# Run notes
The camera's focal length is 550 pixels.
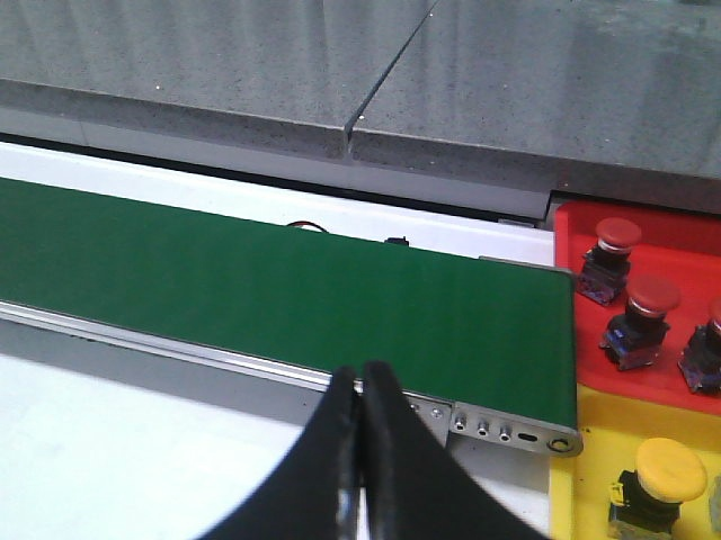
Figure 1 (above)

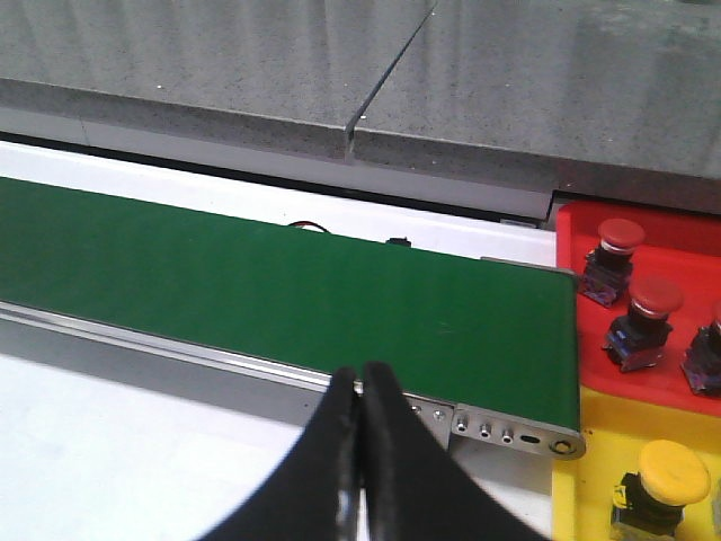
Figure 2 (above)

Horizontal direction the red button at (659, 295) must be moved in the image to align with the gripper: left.
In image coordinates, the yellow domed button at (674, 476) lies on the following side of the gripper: right.
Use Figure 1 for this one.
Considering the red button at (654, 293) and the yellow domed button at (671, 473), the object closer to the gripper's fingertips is the yellow domed button.
